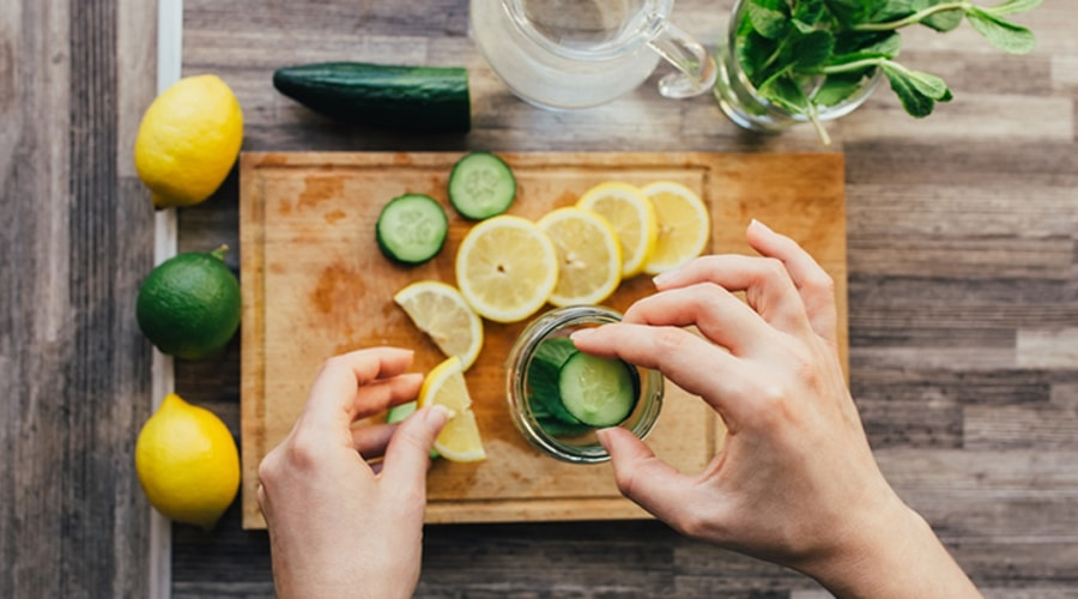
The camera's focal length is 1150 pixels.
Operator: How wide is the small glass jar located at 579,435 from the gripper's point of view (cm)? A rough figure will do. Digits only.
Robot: 8
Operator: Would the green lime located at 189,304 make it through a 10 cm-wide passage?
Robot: yes
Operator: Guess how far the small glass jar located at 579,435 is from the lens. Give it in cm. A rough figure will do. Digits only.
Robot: 60
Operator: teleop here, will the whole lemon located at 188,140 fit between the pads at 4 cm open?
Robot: no
